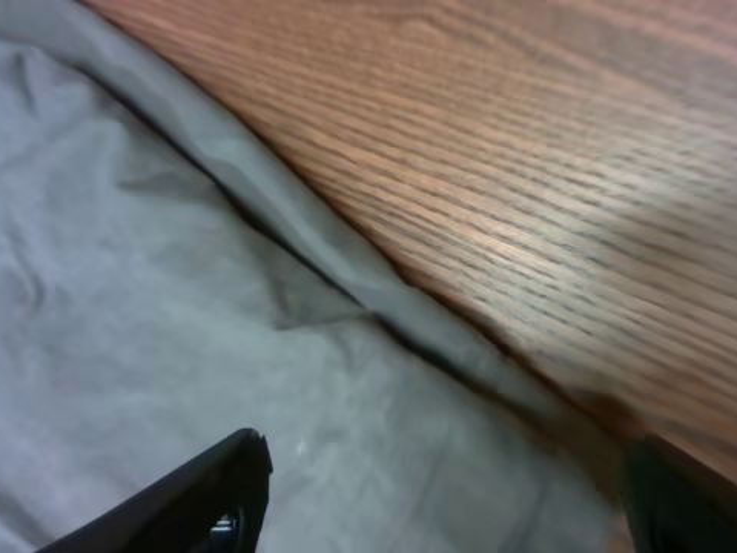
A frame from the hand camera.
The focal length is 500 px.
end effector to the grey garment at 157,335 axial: 0.097 m.
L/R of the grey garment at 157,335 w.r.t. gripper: Left.
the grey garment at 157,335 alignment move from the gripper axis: Left 0.115 m; down 0.033 m.
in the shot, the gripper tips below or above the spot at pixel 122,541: Above.
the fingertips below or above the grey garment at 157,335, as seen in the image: Below.
